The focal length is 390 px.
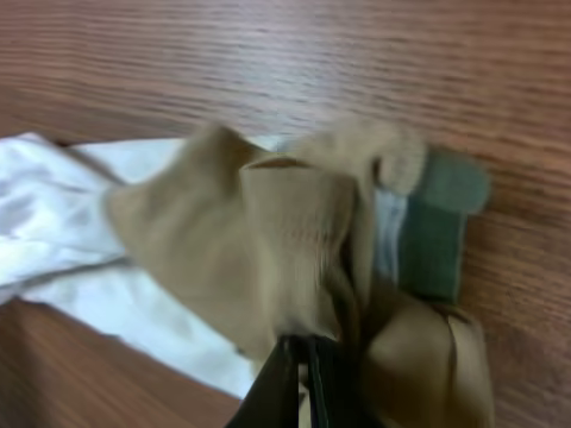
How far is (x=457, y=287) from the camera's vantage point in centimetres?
10.6

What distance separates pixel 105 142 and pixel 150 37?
0.053 metres

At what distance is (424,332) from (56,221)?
0.520ft

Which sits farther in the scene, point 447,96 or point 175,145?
point 175,145

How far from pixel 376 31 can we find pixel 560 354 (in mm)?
102

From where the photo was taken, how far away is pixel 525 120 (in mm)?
94

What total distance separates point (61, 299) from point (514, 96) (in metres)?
0.211

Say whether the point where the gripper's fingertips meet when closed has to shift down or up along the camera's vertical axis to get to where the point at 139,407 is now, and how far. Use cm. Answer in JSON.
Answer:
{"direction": "down", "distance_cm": 5.7}

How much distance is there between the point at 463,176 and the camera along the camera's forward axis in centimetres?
10.1

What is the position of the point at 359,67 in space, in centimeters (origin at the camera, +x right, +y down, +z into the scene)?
(2.3, -4.5, 11.7)

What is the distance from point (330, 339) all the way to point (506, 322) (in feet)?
0.160

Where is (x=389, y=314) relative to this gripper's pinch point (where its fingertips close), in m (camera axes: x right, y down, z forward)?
(0.022, -0.007, 0.008)

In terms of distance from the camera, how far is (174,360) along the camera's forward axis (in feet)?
0.542

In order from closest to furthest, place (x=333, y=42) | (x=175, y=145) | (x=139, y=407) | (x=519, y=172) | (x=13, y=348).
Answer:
(x=519, y=172), (x=333, y=42), (x=175, y=145), (x=139, y=407), (x=13, y=348)

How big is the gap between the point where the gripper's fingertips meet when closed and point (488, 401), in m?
0.052

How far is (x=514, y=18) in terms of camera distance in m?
0.094

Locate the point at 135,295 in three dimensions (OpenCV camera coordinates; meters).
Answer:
(-0.065, 0.035, 0.172)

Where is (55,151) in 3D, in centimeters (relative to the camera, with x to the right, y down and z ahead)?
(-10.6, -2.9, 18.5)

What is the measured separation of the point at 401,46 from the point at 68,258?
163 millimetres

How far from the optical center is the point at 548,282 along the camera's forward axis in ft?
0.308

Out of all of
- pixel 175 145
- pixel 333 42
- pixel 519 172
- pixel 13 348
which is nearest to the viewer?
pixel 519 172

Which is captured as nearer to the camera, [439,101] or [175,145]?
[439,101]

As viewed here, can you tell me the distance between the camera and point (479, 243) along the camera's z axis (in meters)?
0.102

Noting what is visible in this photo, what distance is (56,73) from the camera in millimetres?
201

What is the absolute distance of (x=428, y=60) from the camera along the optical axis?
10.5 cm

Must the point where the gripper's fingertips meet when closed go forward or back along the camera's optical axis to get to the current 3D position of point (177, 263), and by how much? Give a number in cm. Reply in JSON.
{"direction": "forward", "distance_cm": 4.0}
